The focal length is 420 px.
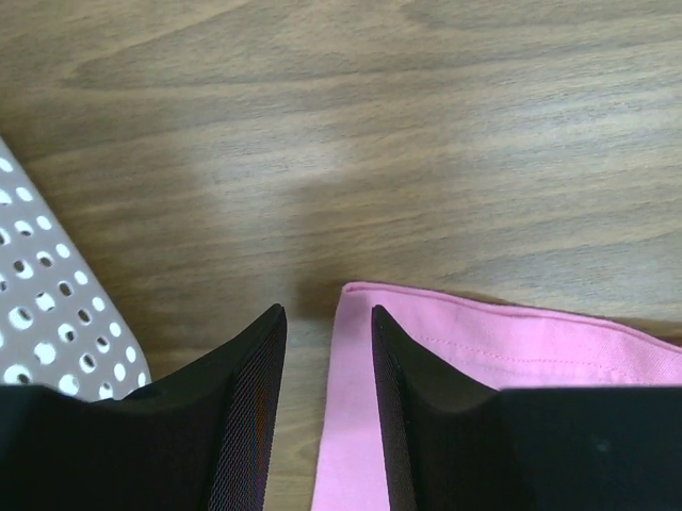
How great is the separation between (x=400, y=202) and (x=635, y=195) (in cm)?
8.5

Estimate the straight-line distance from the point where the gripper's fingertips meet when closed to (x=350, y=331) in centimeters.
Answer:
2.5

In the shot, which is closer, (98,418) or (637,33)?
(98,418)

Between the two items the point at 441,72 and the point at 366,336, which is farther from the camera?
the point at 366,336

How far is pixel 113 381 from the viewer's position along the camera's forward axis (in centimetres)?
13.8

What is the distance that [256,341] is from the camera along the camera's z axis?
0.106m

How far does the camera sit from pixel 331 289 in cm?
16.5

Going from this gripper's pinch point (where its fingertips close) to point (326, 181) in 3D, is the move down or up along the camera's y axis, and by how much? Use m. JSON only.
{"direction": "up", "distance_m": 0.046}

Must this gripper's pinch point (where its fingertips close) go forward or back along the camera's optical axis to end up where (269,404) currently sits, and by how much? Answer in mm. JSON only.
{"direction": "back", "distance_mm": 34}

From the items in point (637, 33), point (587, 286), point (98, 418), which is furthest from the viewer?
point (587, 286)

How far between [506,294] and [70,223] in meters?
0.174

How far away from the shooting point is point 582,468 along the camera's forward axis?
0.098 feet

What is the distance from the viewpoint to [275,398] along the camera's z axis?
12.5 centimetres

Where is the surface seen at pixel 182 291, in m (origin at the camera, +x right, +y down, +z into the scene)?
(-0.066, 0.012, 0.169)

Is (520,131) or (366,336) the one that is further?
(366,336)

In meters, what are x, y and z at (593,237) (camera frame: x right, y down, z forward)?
(0.093, -0.009, 0.155)

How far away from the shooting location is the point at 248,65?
0.473 feet

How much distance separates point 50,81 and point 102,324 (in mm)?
90

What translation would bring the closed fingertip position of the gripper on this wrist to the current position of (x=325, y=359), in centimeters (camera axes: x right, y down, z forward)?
(-0.2, 2.5, 2.5)

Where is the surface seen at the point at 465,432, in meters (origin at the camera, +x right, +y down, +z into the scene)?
(0.013, 0.019, 0.045)

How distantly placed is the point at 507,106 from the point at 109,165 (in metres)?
0.147

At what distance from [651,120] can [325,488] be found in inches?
7.83

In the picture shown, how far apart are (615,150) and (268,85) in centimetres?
12.5

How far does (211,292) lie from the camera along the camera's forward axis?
0.552ft

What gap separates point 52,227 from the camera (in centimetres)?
14.5

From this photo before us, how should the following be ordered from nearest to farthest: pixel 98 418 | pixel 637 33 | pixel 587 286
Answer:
pixel 98 418 < pixel 637 33 < pixel 587 286

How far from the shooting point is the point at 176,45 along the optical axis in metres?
0.143
